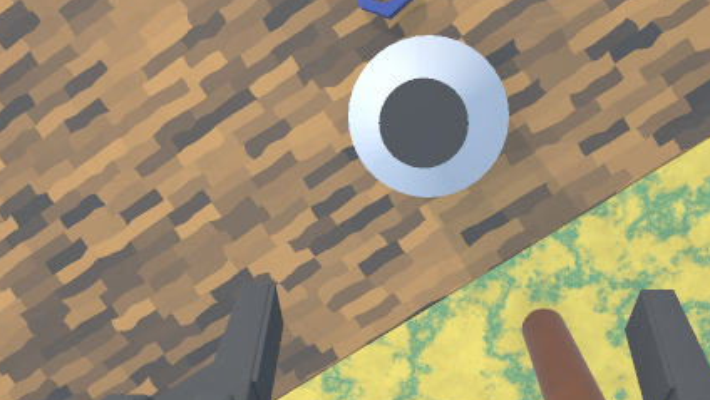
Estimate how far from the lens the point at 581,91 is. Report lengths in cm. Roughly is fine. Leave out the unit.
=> 40
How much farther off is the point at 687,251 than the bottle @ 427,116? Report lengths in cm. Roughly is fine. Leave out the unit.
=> 108
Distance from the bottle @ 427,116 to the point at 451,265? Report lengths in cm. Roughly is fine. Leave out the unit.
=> 22
